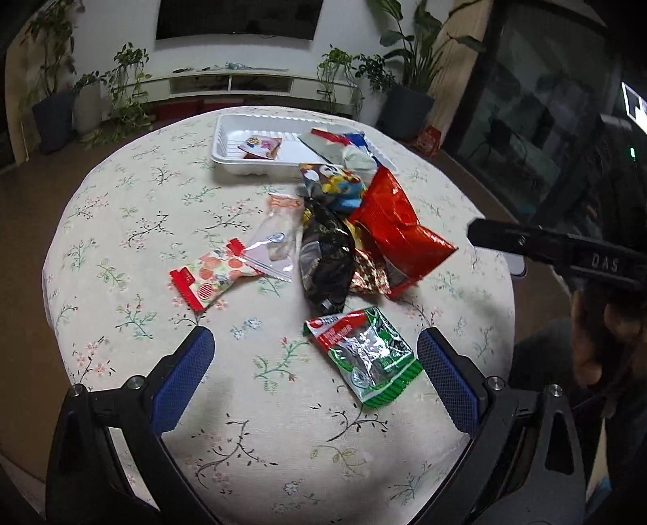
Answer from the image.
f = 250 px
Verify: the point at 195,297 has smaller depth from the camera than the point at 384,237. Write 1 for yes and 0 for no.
1

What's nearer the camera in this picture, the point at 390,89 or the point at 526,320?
The point at 526,320

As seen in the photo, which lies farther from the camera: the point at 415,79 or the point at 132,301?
The point at 415,79

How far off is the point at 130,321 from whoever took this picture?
140 millimeters

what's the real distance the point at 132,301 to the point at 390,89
2336 millimeters

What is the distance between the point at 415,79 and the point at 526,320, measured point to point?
2048 millimeters

